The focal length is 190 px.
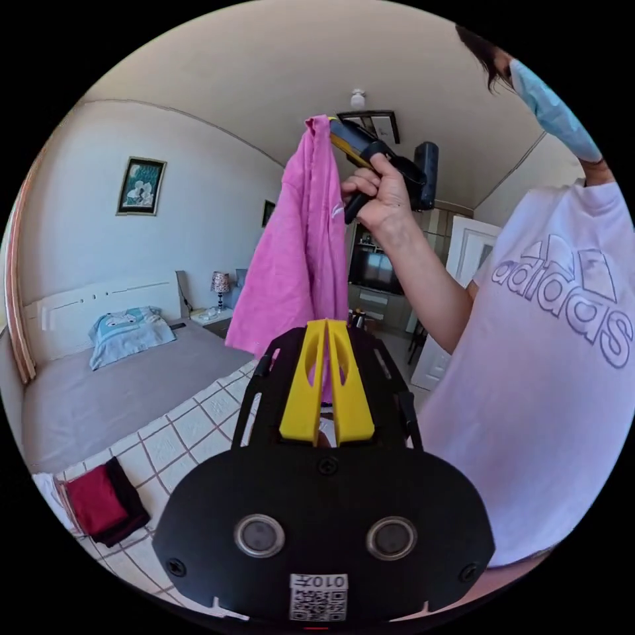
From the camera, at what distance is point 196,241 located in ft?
7.10

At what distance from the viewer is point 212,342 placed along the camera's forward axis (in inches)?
70.07

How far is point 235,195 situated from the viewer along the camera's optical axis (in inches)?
96.43

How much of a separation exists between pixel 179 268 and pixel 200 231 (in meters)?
0.62

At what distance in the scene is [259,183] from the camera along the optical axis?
9.057 ft

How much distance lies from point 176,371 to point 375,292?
4698mm

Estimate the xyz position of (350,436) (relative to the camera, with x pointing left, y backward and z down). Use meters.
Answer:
(-0.011, -0.061, 0.041)

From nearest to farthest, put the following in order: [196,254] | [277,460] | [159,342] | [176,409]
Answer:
[277,460] → [176,409] → [159,342] → [196,254]

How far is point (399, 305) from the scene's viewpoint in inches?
176.24

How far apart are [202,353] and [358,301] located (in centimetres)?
422.1

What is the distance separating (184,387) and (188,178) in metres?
2.62

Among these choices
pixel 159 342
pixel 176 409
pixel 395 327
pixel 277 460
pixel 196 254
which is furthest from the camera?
pixel 395 327

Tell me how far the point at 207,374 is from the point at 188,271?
176.9 cm

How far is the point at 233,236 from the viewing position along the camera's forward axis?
2716mm

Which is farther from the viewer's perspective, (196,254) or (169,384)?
(196,254)

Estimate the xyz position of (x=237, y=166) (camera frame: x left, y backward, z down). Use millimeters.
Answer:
(1338, -2212, -2594)

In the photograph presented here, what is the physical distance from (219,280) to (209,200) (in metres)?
1.25

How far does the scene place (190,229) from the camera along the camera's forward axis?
6.609 ft

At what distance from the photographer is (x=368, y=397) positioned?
74 millimetres

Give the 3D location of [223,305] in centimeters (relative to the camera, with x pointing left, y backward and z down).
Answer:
(158.8, -283.3, -31.4)

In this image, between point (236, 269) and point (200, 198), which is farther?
point (236, 269)

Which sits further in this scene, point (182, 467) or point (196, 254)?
point (196, 254)

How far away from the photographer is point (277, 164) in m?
2.93
